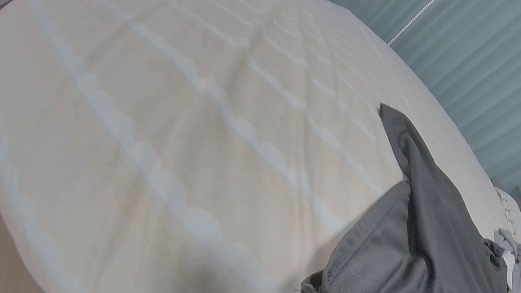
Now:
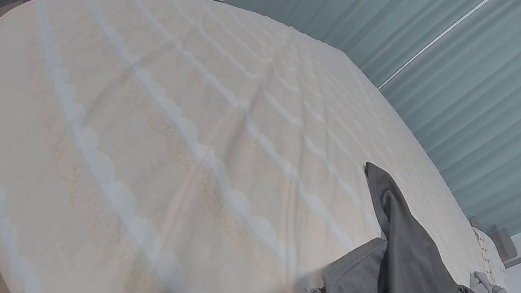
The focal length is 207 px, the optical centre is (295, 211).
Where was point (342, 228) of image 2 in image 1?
[357, 161]
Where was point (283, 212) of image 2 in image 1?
[292, 140]
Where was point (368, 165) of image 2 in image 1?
[382, 106]
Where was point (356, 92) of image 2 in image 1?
[363, 44]
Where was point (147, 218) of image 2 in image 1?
[146, 142]
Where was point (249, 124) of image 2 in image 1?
[251, 62]
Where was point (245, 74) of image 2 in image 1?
[244, 22]
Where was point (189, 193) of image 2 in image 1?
[191, 119]
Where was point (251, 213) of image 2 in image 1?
[258, 139]
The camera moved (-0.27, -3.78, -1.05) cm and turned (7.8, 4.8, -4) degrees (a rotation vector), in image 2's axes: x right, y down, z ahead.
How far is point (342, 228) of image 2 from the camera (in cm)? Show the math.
In image 1: (357, 161)
Lens distortion: small
With the camera's turn undone = (357, 161) rotated by (-7.8, -4.8, 4) degrees = (340, 194)
Shift in y = 194 − 228 = -34 px
Pixels from centre = 194 − 211 = -17 px
Depth = (focal length × move down − pixels from centre × move ahead) ÷ shift = (207 × (-3.78) − (-17) × (-1.05)) ÷ (-34) = (-782.46 − 17.85) ÷ (-34) = -800.31 ÷ (-34) = 23.5 cm
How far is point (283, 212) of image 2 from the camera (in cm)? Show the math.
In image 1: (292, 140)
Lens distortion: small
With the camera's turn undone = (292, 140) rotated by (-7.8, -4.8, 4) degrees = (279, 169)
Shift in y = 169 − 212 = -43 px
Pixels from centre = 169 − 211 = -42 px
Depth = (focal length × move down − pixels from centre × move ahead) ÷ shift = (207 × (-3.78) − (-42) × (-1.05)) ÷ (-43) = (-782.46 − 44.1) ÷ (-43) = -826.56 ÷ (-43) = 19.2 cm
